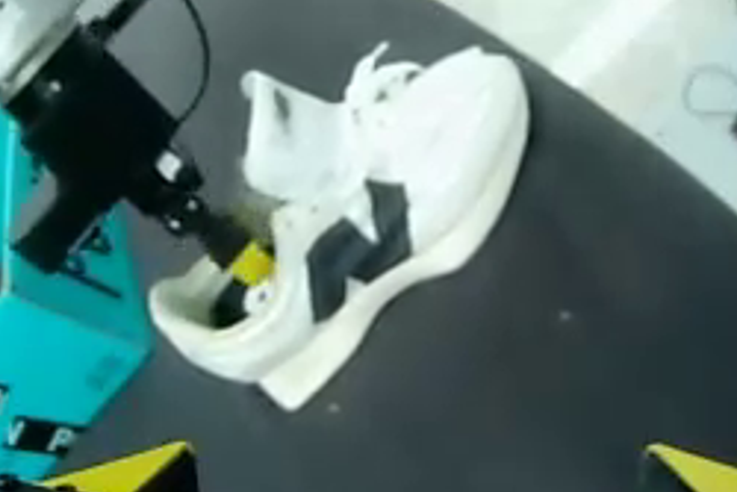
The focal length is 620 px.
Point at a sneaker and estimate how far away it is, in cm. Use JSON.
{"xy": [399, 175], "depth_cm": 37.8}
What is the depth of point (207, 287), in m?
0.40
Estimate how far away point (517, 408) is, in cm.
34.5
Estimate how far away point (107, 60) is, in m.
0.27
